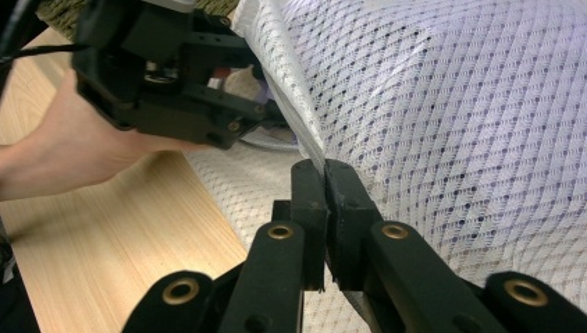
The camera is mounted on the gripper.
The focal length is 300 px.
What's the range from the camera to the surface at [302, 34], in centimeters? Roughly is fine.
Roughly 16 cm.

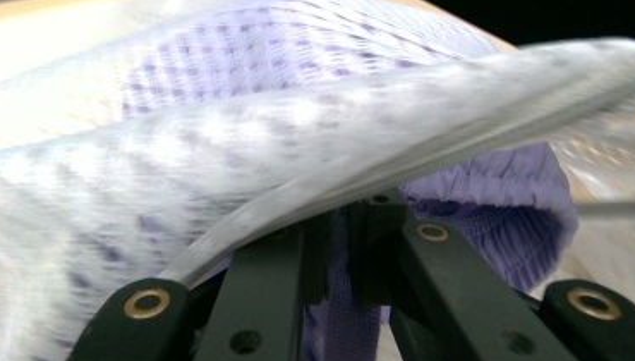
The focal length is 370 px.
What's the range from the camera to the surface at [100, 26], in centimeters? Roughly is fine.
Roughly 30 cm.

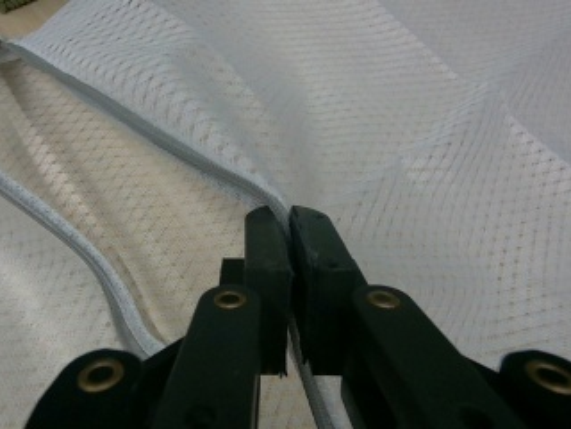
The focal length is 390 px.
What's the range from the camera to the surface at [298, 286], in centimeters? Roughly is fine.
Roughly 9 cm.

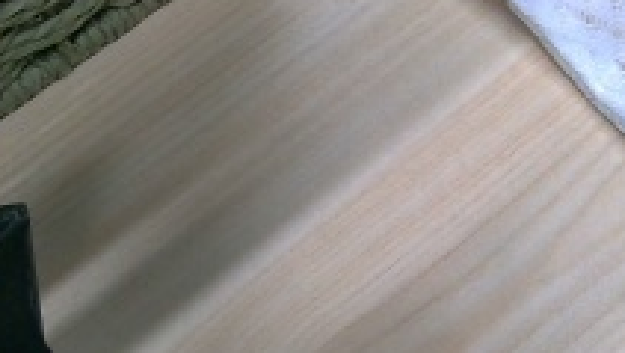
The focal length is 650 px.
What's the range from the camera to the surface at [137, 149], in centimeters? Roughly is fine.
Roughly 14 cm.

